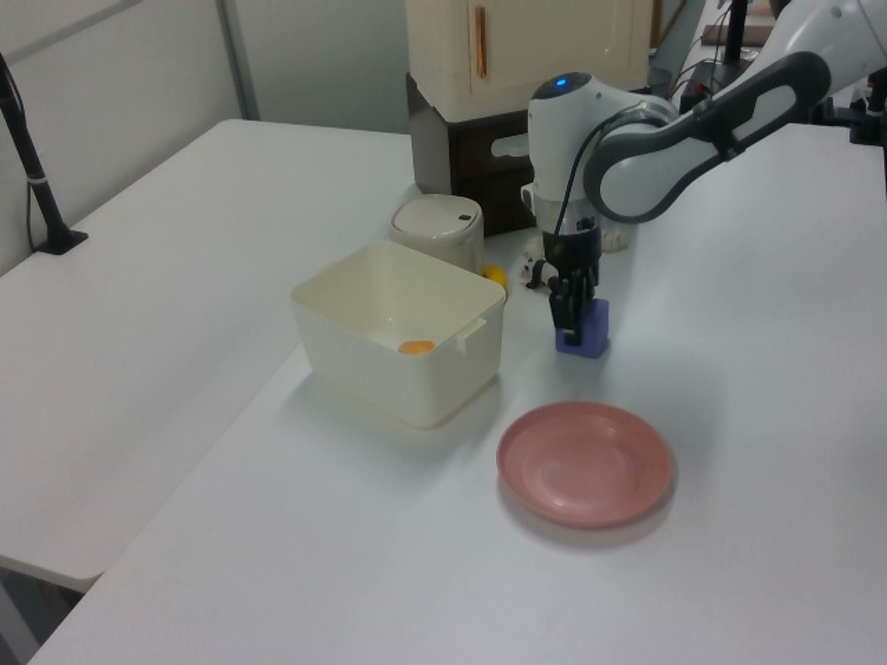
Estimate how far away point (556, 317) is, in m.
1.095
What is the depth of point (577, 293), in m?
1.103
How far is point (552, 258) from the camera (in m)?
1.078
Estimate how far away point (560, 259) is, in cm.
106.9
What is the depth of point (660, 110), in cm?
94.8
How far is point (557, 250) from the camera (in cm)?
106.3
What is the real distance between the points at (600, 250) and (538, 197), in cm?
11.4
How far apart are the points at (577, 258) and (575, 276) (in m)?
0.032
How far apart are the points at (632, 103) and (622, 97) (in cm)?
1.3
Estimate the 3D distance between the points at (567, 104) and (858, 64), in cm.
29.1
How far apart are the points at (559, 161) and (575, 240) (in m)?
0.112
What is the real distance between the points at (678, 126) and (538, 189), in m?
0.209
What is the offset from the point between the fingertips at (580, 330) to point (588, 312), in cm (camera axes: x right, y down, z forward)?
1.4, -2.5, 1.2
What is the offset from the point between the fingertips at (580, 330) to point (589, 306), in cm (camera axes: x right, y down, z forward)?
1.4, -3.3, 0.5
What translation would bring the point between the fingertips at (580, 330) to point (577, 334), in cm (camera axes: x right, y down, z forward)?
-1.0, 0.6, -4.0
